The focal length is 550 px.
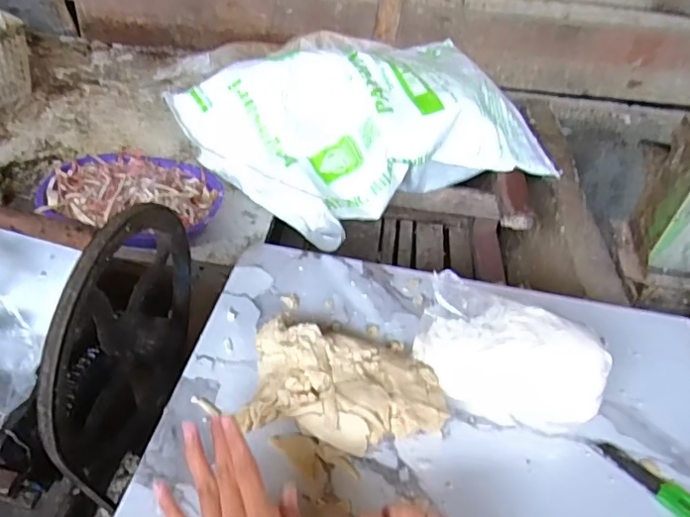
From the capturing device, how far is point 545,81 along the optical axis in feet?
5.054

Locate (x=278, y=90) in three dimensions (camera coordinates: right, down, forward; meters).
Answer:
(-0.126, -0.315, 1.027)

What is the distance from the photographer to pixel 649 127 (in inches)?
58.92

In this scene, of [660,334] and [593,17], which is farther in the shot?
[593,17]

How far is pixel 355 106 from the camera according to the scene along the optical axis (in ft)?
3.315

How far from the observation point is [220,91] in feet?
3.354

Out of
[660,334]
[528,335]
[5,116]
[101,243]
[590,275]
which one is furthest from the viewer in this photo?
[5,116]

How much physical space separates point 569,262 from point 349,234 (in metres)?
0.469

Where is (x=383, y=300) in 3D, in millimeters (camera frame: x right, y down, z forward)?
(40, 45, 596)

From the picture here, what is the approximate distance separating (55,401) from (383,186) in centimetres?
70.7

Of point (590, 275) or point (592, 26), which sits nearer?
point (590, 275)

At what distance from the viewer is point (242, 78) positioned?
40.26 inches

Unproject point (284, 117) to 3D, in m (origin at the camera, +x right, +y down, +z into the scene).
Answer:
(-0.116, -0.267, 1.034)

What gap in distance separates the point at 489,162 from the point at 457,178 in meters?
0.070

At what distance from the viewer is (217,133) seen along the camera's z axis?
3.336 feet

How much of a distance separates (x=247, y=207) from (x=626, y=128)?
1.086 metres

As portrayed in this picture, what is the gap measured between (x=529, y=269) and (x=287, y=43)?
2.790 ft

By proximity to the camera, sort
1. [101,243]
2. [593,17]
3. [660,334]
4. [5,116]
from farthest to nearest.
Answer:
[593,17], [5,116], [660,334], [101,243]

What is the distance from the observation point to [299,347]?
471mm

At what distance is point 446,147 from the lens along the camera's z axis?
3.489ft

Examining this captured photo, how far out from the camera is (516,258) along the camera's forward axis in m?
1.265

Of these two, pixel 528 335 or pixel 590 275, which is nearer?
pixel 528 335

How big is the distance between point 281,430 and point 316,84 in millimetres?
727
